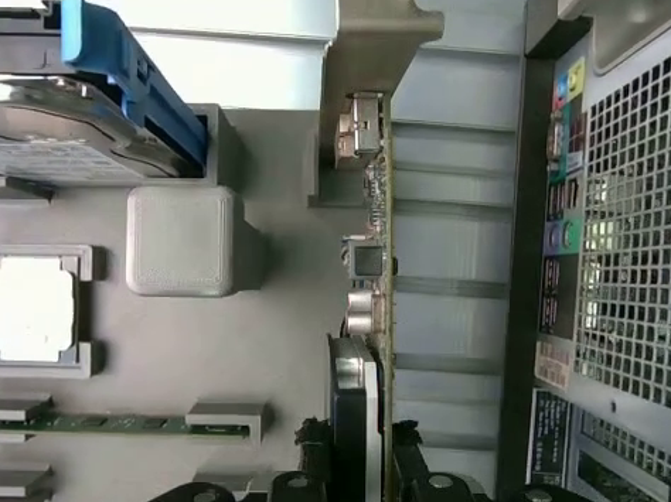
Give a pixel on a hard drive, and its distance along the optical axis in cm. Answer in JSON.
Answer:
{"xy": [4, 140], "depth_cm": 17.9}

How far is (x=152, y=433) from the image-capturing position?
0.832 ft

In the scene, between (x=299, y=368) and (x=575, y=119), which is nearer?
(x=575, y=119)

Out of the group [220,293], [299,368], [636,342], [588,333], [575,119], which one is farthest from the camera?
[299,368]

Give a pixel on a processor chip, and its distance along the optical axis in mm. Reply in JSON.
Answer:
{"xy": [27, 314], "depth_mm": 265}

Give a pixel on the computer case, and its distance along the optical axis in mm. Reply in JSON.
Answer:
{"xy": [668, 211], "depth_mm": 177}

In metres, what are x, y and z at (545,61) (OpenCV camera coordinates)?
(0.102, -0.092, 0.276)

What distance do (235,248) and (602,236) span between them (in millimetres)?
147

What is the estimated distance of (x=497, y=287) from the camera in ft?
0.944

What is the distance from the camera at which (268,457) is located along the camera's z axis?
278mm

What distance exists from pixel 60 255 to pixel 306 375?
135 mm

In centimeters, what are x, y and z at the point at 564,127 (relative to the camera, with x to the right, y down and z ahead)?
(10.5, -5.6, 25.9)

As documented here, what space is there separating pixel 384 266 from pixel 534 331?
0.155 meters

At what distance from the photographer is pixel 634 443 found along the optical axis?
0.190 m

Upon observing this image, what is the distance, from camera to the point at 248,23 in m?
0.293

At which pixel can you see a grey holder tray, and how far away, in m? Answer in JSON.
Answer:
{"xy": [272, 351], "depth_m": 0.281}

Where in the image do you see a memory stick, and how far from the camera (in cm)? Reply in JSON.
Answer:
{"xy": [109, 422], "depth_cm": 26.8}

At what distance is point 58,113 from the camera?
0.493 ft

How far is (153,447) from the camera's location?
27.7cm

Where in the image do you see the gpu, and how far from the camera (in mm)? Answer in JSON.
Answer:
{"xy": [375, 269], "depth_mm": 148}

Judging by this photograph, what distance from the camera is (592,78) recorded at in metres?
0.235

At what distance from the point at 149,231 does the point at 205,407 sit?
6.06 inches

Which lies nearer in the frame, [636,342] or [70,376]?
[636,342]
